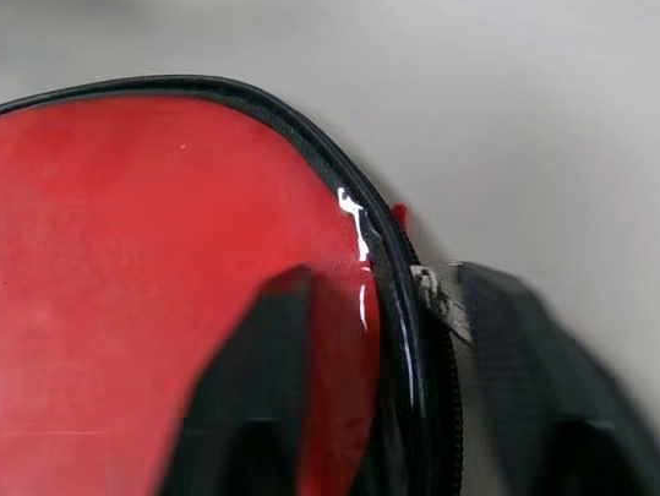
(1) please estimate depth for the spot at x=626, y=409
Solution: 2.6 inches.
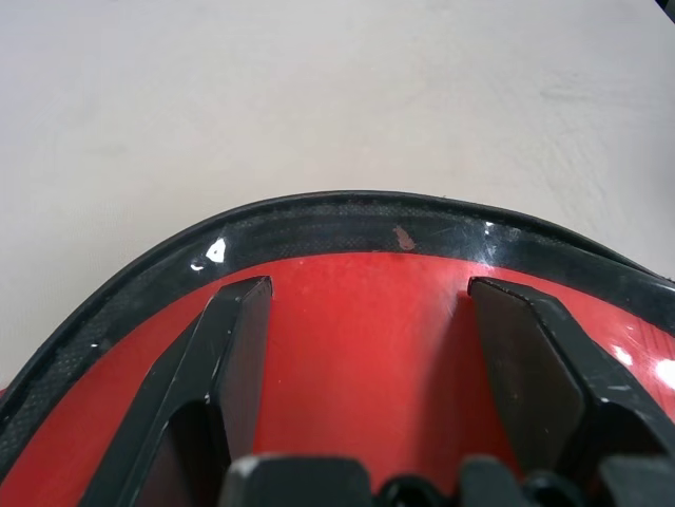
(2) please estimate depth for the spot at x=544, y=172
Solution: 6.7 inches.
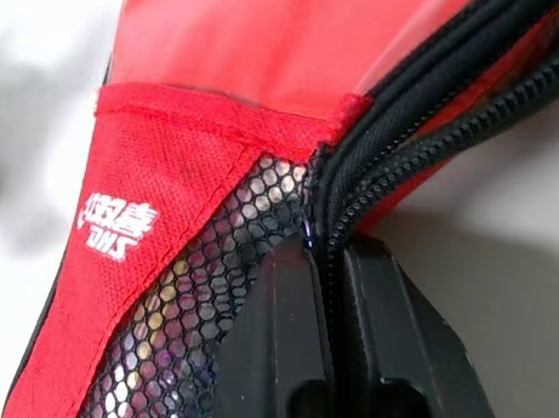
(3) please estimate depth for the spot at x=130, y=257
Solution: 4.6 inches.
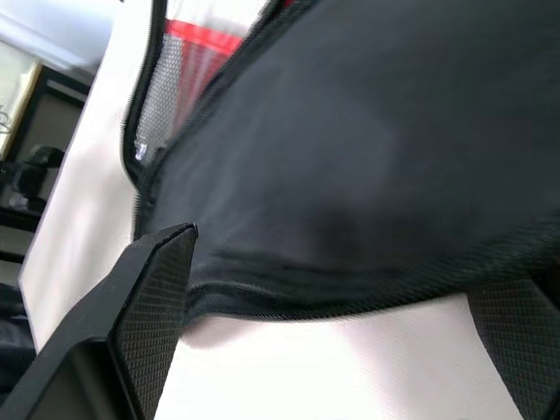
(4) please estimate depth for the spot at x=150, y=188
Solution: 10.5 inches.
